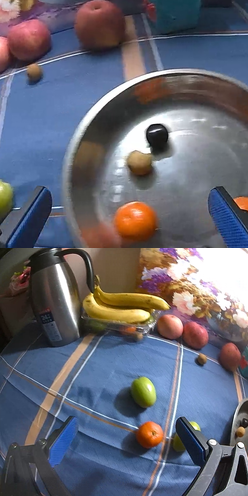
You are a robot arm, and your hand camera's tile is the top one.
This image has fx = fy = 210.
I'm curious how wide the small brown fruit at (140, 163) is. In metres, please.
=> 0.024 meters
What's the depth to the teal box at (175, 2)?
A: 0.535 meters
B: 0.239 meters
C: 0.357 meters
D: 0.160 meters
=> B
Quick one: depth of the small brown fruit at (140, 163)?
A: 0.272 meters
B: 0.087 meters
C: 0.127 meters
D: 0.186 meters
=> D
